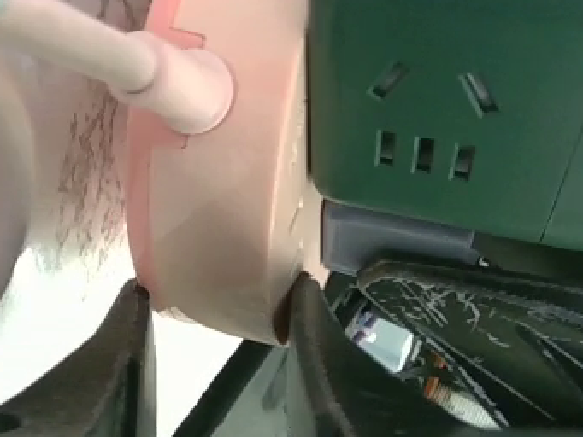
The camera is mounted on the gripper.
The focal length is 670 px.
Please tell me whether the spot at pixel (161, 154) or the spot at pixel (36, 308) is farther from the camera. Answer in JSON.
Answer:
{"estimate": "spot at pixel (36, 308)"}
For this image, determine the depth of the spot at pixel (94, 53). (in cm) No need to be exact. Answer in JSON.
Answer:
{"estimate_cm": 8}
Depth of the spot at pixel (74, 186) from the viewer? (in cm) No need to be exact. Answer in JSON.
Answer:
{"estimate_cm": 14}
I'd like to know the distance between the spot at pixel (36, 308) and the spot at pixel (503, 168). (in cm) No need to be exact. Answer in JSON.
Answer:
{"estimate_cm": 10}
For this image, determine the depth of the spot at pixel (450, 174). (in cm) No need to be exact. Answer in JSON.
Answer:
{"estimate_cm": 11}
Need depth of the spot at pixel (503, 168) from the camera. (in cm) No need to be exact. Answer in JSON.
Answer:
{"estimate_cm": 11}
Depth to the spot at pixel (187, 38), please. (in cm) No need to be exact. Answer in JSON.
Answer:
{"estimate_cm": 11}
